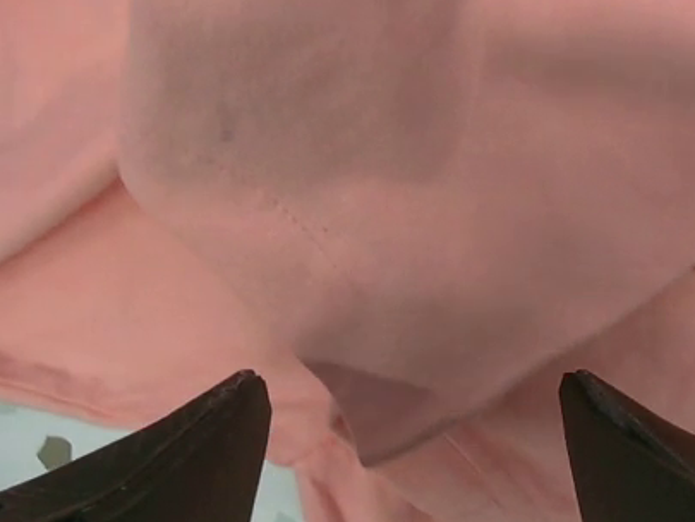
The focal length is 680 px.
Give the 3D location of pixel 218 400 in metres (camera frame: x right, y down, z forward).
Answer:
(-0.023, 0.025, 0.124)

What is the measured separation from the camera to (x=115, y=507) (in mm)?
79

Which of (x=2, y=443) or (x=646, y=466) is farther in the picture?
(x=2, y=443)

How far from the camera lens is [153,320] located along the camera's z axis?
21.2 centimetres

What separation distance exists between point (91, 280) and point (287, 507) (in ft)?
0.306

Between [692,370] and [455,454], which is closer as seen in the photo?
[692,370]

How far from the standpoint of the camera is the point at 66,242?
0.707 feet

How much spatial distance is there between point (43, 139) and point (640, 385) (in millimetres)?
183

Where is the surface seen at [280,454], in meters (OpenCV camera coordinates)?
(-0.021, 0.060, 0.209)

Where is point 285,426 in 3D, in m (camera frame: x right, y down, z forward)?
(-0.019, 0.051, 0.206)

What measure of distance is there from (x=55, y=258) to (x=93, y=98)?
52mm

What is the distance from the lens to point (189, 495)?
0.101 m

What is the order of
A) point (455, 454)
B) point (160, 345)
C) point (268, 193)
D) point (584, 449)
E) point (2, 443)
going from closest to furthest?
point (584, 449)
point (268, 193)
point (455, 454)
point (160, 345)
point (2, 443)

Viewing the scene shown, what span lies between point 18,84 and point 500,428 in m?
0.169

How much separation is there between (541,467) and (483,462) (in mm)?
17

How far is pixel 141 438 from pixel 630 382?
0.124 m

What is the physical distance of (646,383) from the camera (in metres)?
0.169

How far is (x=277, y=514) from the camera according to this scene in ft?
0.706

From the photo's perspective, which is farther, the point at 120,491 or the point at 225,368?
the point at 225,368

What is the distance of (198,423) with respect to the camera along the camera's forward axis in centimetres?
11.1

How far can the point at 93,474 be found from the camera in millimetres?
90

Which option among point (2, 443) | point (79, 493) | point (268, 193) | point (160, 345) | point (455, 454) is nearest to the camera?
point (79, 493)

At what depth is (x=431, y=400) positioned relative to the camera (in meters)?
0.163
